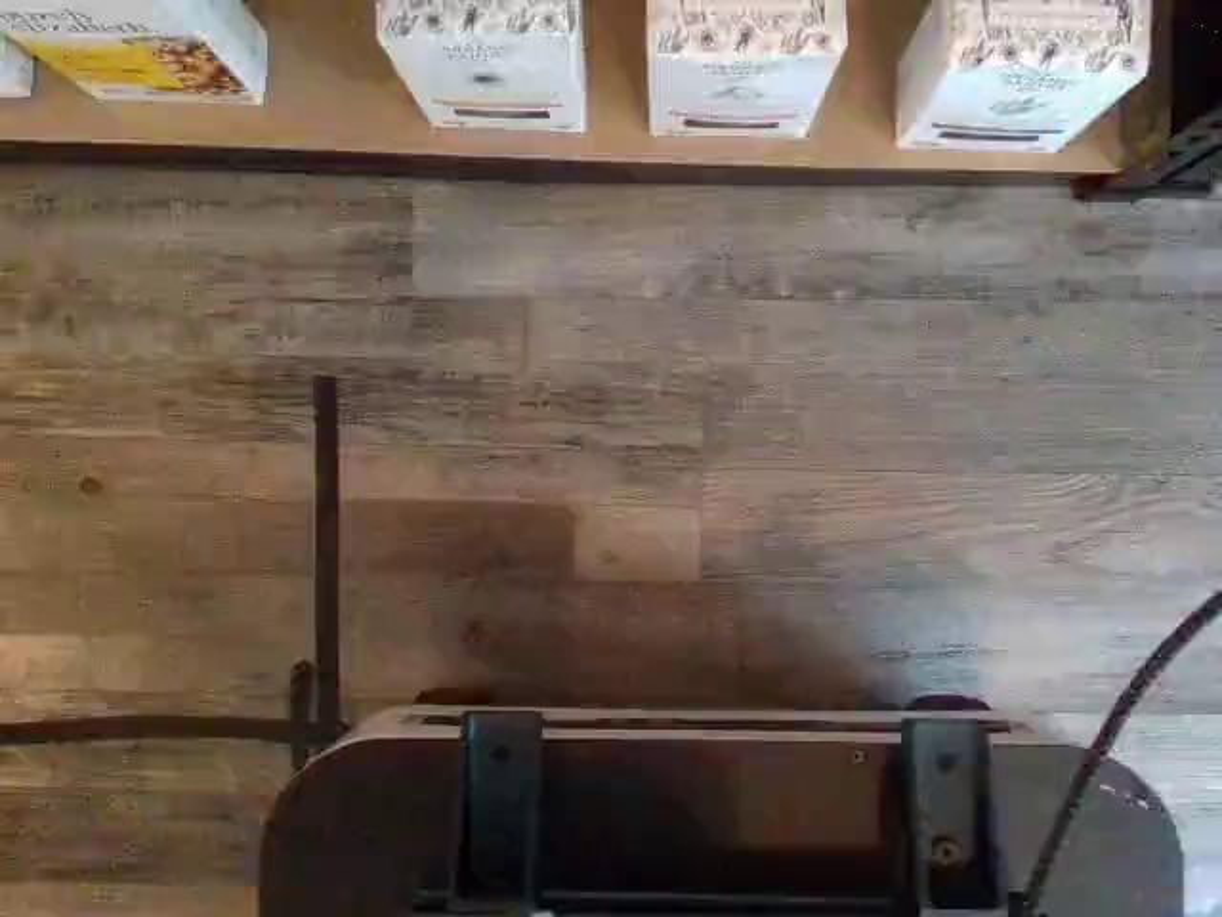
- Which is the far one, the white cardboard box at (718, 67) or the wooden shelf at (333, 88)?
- The wooden shelf.
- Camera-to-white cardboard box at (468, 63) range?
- 75.9 cm.
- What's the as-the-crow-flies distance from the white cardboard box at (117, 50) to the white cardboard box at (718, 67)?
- 41.4 cm.
